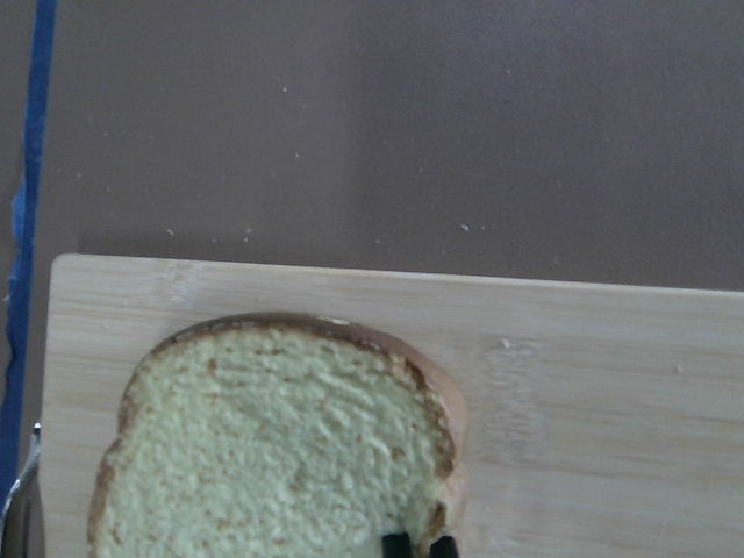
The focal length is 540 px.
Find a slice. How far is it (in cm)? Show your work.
Position in the image: (283, 435)
Edges: (117, 435), (463, 435)
Span in pixels = 463 − 117 = 346 px
Physical span ≈ 10.4 cm
Distance from the camera = focal length × physical span ÷ span in pixels = 540 × 10.4 ÷ 346 = 16.2 cm
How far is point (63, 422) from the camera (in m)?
0.191
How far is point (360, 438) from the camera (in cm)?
14.8
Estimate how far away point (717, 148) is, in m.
0.166
